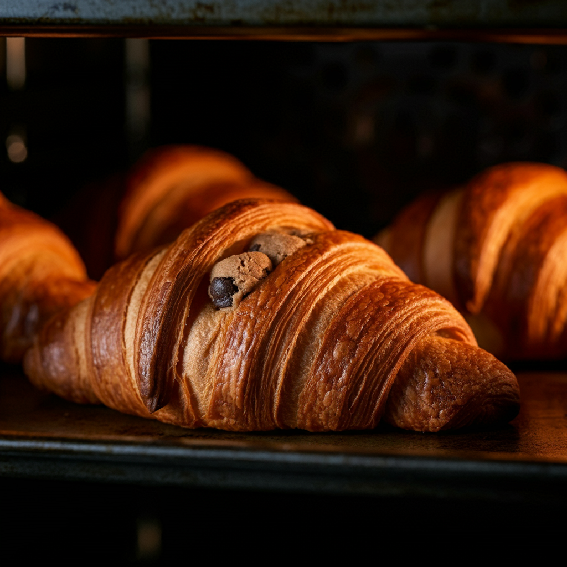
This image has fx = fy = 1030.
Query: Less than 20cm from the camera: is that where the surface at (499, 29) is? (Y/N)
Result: N
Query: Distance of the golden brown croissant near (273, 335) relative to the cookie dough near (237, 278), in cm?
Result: roughly 2.1cm
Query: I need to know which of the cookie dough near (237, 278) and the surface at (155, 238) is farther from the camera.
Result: the surface at (155, 238)
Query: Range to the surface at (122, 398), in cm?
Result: roughly 32.4cm
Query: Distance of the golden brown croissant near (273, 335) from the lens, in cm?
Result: roughly 30.2cm
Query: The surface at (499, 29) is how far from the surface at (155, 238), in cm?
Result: roughly 19.4cm
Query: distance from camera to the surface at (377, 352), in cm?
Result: roughly 30.2cm
